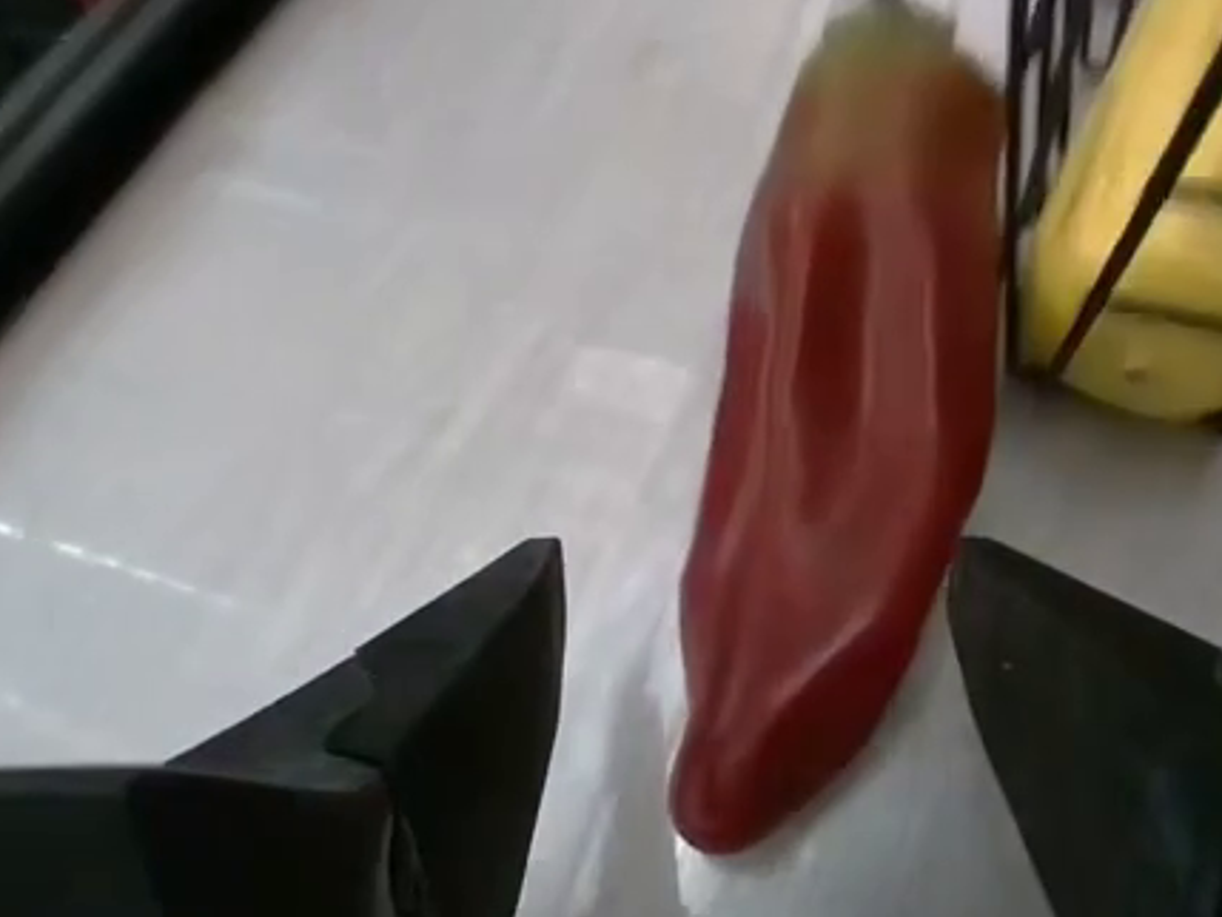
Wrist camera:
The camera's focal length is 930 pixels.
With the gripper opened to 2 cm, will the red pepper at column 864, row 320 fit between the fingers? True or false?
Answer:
False
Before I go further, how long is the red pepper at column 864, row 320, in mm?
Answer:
117 mm.
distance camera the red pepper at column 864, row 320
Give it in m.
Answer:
That's 0.122 m.
